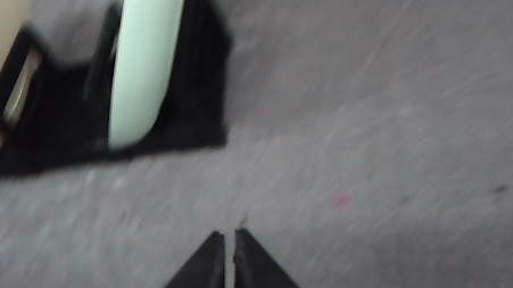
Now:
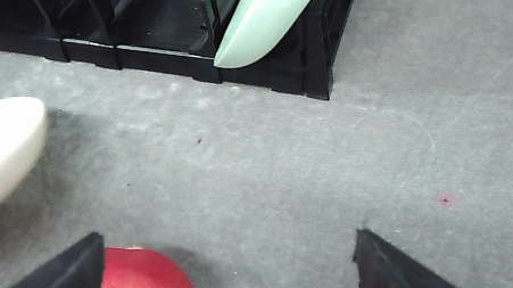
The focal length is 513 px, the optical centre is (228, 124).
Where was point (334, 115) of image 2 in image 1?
[234, 157]
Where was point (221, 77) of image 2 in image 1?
[130, 155]
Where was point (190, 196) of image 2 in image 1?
[126, 270]
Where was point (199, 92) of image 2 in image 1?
[115, 173]
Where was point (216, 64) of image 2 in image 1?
[112, 147]
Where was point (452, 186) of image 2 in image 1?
[343, 188]
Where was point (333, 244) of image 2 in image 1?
hidden
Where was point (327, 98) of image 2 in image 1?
[225, 145]
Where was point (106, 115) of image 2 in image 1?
[34, 220]
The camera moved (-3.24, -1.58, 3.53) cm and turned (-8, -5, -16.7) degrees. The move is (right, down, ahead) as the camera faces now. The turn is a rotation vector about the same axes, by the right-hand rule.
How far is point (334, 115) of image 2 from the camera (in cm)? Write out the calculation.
In image 1: (234, 157)
Lens distortion: small
Without the rotation = (234, 157) rotated by (8, 5, 16.7) degrees = (279, 93)
Parallax in x = 279 − 334 = -55 px
Pixels from centre = 279 − 228 = 51 px
Depth = (focal length × move right − pixels from centre × move ahead) ÷ parallax = (513 × (-3.24) − 51 × 3.53) ÷ (-55) = (-1662.12 − 180.03) ÷ (-55) = -1842.15 ÷ (-55) = 33.5 cm
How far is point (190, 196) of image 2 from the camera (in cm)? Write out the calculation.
In image 1: (126, 270)
Lens distortion: small
Without the rotation = (126, 270) rotated by (8, 5, 16.7) degrees = (147, 167)
Parallax in x = 147 − 190 = -43 px
Pixels from centre = 147 − 228 = -81 px
Depth = (focal length × move right − pixels from centre × move ahead) ÷ parallax = (513 × (-3.24) − (-81) × 3.53) ÷ (-43) = (-1662.12 − (-285.93)) ÷ (-43) = -1376.19 ÷ (-43) = 32.0 cm
